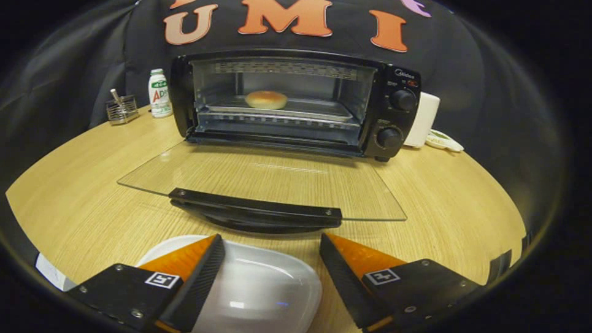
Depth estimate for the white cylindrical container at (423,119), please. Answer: ~0.37 metres
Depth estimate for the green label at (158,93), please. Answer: ~0.51 metres
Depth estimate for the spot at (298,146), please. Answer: ~0.33 metres
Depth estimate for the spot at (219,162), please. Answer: ~0.30 metres
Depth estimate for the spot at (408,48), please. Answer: ~0.62 metres
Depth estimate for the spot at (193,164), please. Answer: ~0.29 metres
